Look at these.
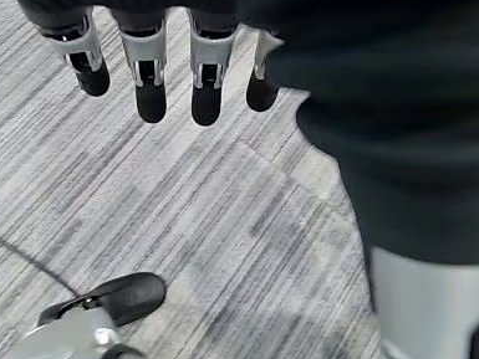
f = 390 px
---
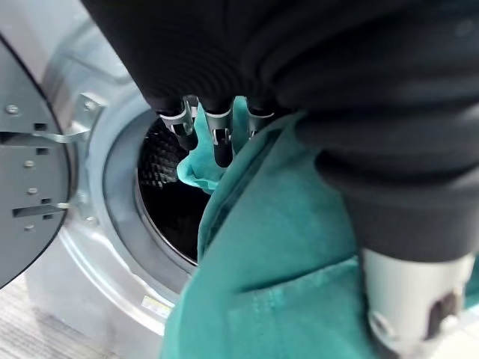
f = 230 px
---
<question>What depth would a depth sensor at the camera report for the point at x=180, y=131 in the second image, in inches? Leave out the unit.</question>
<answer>5.8</answer>
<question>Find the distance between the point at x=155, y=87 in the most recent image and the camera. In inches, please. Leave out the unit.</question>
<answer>3.5</answer>
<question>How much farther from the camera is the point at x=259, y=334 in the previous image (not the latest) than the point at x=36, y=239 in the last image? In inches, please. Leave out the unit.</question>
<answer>11.8</answer>
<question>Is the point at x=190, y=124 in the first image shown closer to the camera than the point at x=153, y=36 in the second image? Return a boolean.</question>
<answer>false</answer>
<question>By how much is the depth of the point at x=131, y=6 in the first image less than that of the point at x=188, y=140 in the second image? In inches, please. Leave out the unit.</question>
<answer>3.0</answer>
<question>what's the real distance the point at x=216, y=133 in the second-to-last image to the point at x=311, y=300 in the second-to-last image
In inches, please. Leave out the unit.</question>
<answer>11.3</answer>
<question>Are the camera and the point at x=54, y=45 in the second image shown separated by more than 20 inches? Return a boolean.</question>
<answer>false</answer>
